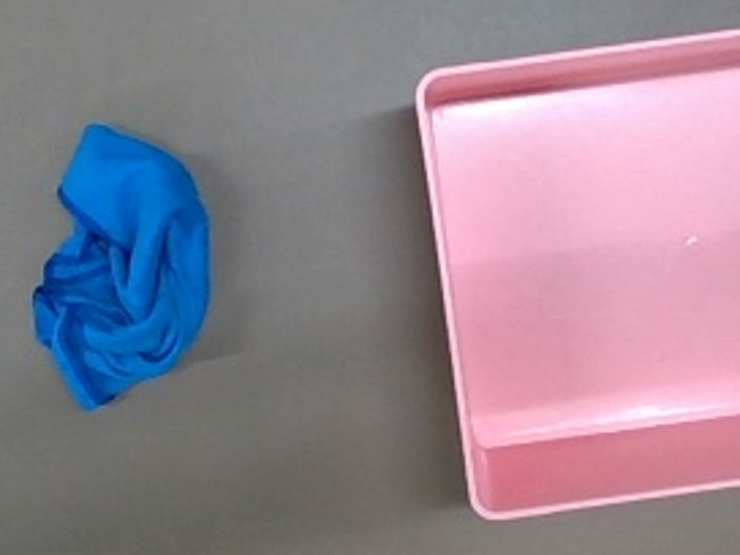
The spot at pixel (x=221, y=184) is 0.0 cm above the table.
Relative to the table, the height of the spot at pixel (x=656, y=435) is 1.8 cm.
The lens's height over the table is 64.7 cm.
